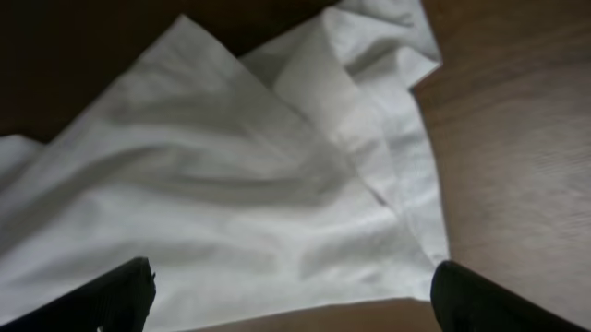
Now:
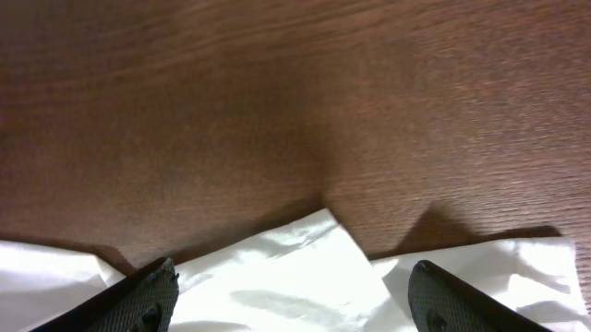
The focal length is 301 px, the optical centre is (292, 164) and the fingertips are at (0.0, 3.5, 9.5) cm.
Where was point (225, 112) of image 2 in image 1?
out of view
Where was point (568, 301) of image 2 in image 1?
[412, 34]
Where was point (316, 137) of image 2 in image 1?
out of view
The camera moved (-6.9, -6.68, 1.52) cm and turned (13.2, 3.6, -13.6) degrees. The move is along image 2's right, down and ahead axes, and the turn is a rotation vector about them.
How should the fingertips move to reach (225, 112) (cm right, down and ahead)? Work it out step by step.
In image 1: out of view, so can't triangulate
Depth ≈ 15.4 cm
Right of the camera = (x − centre x) × depth ÷ focal length = (225 − 292) × 15.4 ÷ 301 = -3.4 cm
Down from the camera = (y − centre y) × depth ÷ focal length = (112 − 164) × 15.4 ÷ 301 = -2.7 cm
From the fingertips = (right, down, depth) − fingertips = (-3.4, -2.7, 15.4) − (0.0, 3.5, 9.5) = (-3.4, -6.2, 5.9) cm
Between the fingers? no
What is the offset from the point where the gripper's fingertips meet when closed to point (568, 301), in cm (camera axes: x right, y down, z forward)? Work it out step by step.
In image 1: (412, 34)
Lens distortion: small
With the camera's turn undone = (412, 34) rotated by (-13.2, -3.6, 13.6) degrees = (402, 138)
Disparity in x = 402 − 568 = -166 px
Pixels from centre = 402 − 292 = 110 px
Depth = (focal length × move right − pixels from centre × move ahead) ÷ disparity = (301 × (-6.9) − 110 × 1.52) ÷ (-166) = (-2076.9 − 167.2) ÷ (-166) = -2244.1 ÷ (-166) = 13.5 cm
Right of the camera = (x − centre x) × depth ÷ focal length = (568 − 292) × 13.5 ÷ 301 = 12.4 cm
Down from the camera = (y − centre y) × depth ÷ focal length = (301 − 164) × 13.5 ÷ 301 = 6.1 cm
From the fingertips = (right, down, depth) − fingertips = (12.4, 6.1, 13.5) − (0.0, 3.5, 9.5) = (12.4, 2.6, 4.0) cm
Between the fingers? no
